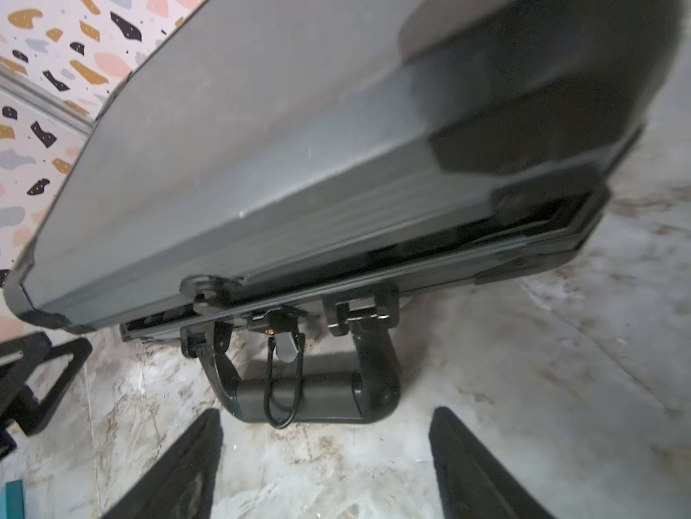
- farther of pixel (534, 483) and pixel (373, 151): pixel (534, 483)
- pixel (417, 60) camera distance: 7.0 centimeters
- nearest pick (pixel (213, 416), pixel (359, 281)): pixel (213, 416)
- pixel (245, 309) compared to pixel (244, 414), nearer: pixel (245, 309)
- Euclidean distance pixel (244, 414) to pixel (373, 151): 18.3 centimeters
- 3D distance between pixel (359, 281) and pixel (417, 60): 8.8 centimeters
